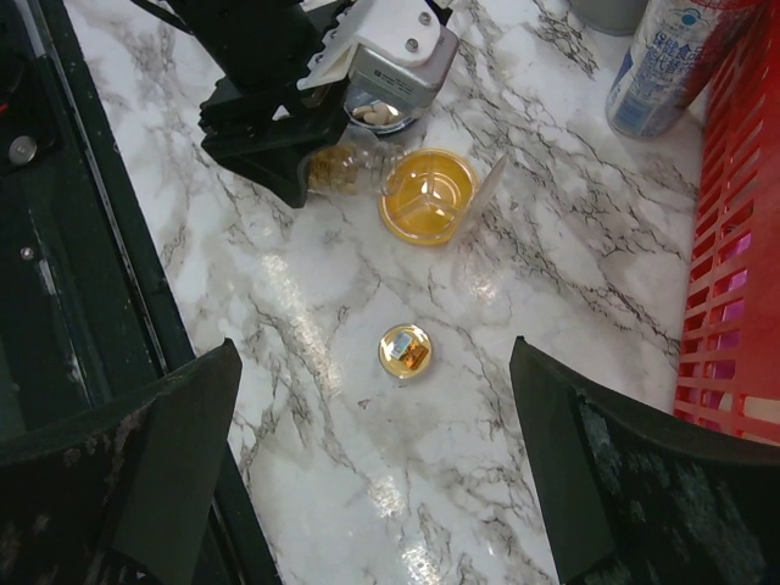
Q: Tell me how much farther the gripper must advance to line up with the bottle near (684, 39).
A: Approximately 184 millimetres.
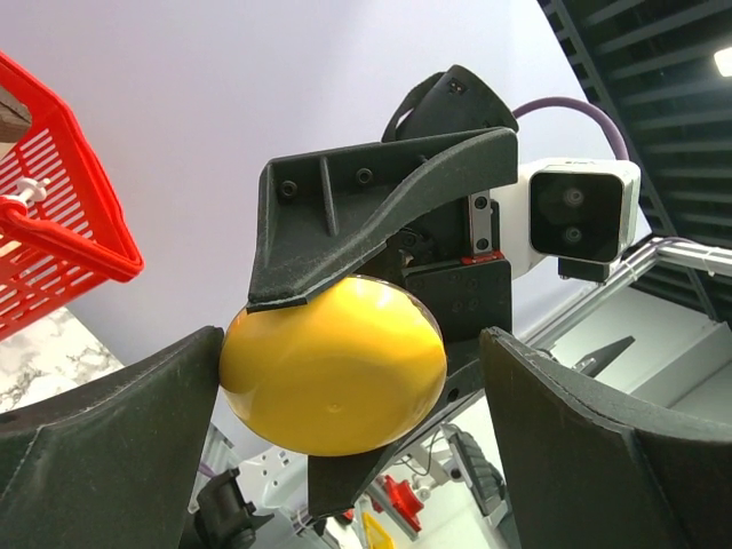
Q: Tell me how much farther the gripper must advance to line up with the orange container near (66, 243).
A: Approximately 190 millimetres.
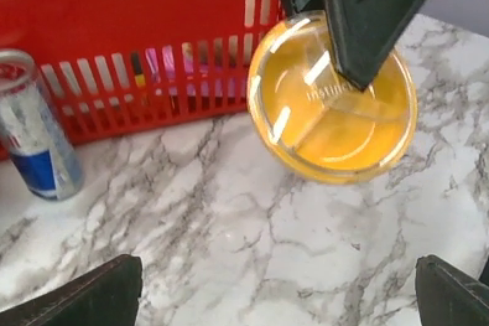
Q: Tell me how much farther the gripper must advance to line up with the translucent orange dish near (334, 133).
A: Approximately 74 millimetres.
